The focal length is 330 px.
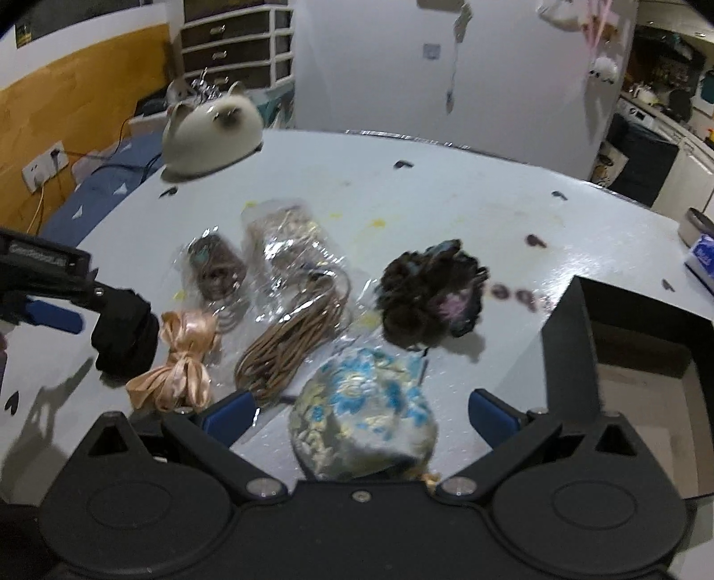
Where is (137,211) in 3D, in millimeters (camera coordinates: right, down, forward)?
(-330, -143, 385)

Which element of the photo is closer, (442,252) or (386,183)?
(442,252)

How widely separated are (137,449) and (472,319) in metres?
0.231

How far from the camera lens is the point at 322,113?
3.514 ft

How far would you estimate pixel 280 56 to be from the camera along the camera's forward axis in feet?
2.645

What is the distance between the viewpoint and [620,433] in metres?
0.066

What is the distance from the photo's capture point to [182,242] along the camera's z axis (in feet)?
1.100

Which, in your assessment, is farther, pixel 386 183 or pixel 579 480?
pixel 386 183

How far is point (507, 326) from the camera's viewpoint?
0.274m

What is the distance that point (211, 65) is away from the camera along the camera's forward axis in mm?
756

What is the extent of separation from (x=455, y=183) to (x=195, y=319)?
382 mm

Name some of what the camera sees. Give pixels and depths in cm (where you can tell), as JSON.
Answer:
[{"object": "socket", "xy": [44, 165]}, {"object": "cat-shaped ceramic ornament", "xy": [209, 129], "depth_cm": 40.0}, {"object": "floral cloth pouch", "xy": [363, 428], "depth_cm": 16.4}]

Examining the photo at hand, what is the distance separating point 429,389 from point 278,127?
1054 millimetres

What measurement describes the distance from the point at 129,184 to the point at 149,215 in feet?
1.452

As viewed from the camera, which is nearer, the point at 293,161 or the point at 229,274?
the point at 229,274

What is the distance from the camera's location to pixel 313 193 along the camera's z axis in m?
0.402

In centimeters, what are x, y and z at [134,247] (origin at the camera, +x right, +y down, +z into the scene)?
(-28.2, -7.6, 33.1)

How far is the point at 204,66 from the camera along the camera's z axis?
75.7 cm
